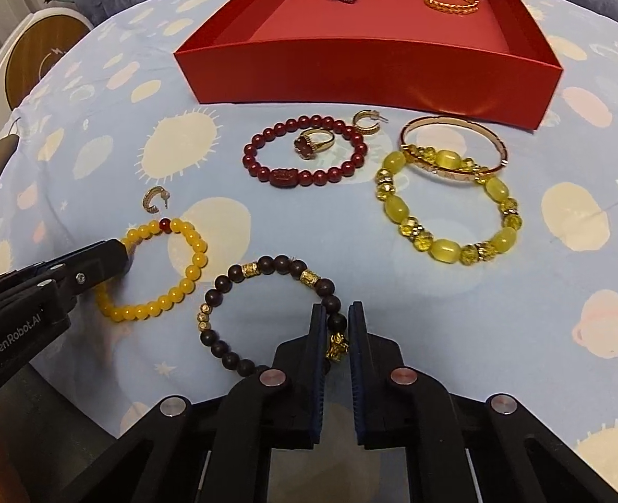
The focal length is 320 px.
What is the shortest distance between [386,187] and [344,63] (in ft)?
0.25

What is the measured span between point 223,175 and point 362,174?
80 mm

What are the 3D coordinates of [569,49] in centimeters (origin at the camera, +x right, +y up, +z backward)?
(25.0, 19.7, -19.1)

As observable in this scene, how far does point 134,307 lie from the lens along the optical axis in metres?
0.15

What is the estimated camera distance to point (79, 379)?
5.49 inches

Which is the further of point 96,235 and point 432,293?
point 96,235

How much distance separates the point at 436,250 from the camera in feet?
0.44

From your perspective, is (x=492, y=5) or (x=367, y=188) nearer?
(x=367, y=188)

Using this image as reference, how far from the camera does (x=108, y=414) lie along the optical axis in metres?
0.13

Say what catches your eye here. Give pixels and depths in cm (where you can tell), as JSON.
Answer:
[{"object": "gold bangle", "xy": [450, 140]}, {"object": "yellow-green bracelet", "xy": [446, 208]}, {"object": "gold band", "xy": [450, 2]}, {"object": "red bead bracelet", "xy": [305, 156]}, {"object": "open red box", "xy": [363, 77], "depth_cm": 16.3}, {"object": "dark brown bead bracelet", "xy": [231, 273]}]

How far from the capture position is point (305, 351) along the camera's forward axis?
91 mm

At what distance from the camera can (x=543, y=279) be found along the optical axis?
0.396 ft

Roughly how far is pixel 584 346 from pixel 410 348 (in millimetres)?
85

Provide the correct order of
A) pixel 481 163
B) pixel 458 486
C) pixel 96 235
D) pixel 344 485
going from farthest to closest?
pixel 96 235, pixel 481 163, pixel 344 485, pixel 458 486

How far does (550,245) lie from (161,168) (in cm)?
23.2

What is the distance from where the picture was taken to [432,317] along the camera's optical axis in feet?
0.41

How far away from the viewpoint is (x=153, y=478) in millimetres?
45

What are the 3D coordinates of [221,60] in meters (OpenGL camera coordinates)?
(-0.057, 0.118, -0.173)
